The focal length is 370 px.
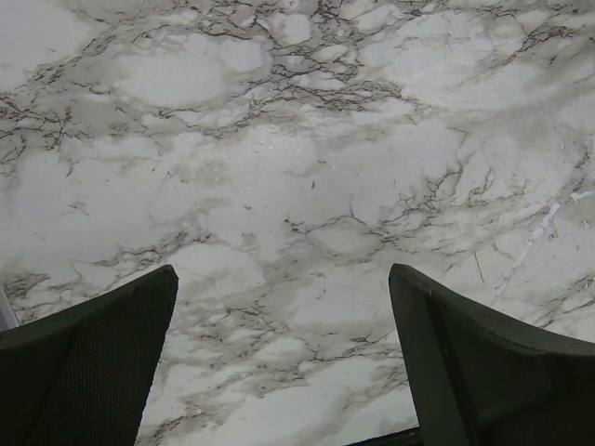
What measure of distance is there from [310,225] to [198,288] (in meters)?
0.108

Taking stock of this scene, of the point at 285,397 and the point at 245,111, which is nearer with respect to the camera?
the point at 245,111

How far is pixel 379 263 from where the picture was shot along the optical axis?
1.001 ft

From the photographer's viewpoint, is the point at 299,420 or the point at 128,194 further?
the point at 299,420

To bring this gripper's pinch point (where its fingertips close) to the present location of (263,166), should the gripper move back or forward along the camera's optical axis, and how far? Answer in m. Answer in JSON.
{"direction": "forward", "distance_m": 0.139}

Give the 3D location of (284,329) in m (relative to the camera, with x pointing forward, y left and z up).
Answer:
(0.315, 0.014, -0.088)

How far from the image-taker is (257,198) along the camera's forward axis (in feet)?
0.961

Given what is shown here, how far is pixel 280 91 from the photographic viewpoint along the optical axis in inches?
10.96

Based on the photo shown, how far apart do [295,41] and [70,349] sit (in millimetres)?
259

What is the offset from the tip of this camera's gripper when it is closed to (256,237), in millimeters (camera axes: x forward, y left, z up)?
(150, 30, 11)

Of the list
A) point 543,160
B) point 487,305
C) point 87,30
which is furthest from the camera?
point 487,305

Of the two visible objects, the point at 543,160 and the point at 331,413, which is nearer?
the point at 543,160

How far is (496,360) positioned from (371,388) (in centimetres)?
28.3

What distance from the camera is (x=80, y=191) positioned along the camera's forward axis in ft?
0.950

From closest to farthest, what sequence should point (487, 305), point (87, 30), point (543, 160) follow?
point (87, 30) < point (543, 160) < point (487, 305)

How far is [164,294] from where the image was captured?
134 millimetres

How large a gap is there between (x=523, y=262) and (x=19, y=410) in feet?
1.119

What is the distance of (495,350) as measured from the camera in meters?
0.072

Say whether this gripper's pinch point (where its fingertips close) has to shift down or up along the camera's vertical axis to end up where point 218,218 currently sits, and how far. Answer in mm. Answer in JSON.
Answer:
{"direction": "up", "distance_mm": 26}

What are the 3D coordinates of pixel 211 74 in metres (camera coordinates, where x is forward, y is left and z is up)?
(0.275, 0.068, 0.116)

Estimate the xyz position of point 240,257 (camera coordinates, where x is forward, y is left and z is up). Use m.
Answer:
(0.302, 0.050, -0.025)

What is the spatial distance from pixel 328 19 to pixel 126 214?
218 millimetres

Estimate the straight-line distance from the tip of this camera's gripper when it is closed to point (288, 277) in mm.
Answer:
158

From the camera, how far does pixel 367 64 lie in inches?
10.85

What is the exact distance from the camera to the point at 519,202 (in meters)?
0.297

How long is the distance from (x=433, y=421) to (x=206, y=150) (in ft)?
0.796

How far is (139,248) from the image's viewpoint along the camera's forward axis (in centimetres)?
29.9
